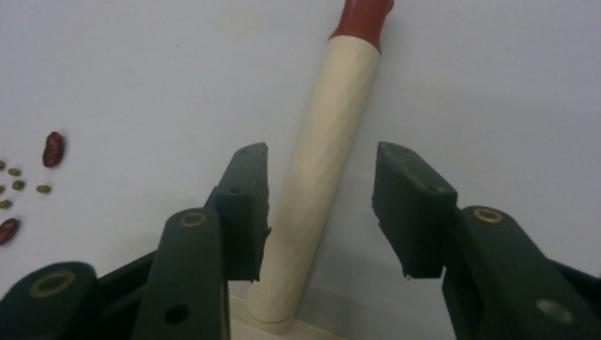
how far away is the dark red cap at <363, 20> from the camera in this shot
I need it in cm. -> 12.3
Please compare the spot at <37, 156> and the spot at <265, 276> and say which is nearer to the camera. -> spot at <265, 276>
Looking at this photo, what's the depth of the handle at <322, 176>? I need it in cm. -> 12.2
